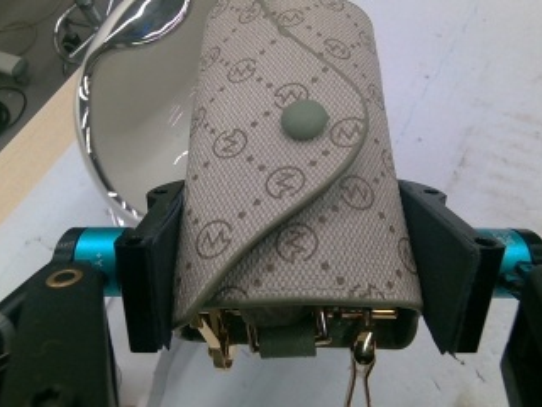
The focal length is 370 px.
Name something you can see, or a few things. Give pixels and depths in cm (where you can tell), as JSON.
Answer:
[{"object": "metal bowl", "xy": [129, 119], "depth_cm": 16.0}, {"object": "grey monogram key pouch", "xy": [290, 160]}]

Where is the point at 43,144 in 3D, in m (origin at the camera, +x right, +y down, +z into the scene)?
(-0.189, -0.048, 0.297)

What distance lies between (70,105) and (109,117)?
0.629 feet

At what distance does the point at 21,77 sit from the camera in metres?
1.20

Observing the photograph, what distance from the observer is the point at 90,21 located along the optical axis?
1198 mm

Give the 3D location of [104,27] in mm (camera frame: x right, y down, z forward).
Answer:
(-65, -68, 140)

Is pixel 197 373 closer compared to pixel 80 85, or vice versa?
pixel 80 85

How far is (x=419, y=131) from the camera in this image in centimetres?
23.4

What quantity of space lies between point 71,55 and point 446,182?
133.4cm

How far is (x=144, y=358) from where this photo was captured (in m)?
0.19

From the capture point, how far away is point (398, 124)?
0.779ft

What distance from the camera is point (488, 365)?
18.0 centimetres

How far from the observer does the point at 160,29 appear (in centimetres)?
13.5

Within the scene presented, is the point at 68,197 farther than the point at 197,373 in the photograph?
Yes

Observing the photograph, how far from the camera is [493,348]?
0.597 feet

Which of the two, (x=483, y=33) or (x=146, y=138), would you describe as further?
(x=483, y=33)

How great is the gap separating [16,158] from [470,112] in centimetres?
34.5

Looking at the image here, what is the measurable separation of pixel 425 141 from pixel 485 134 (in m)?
0.04
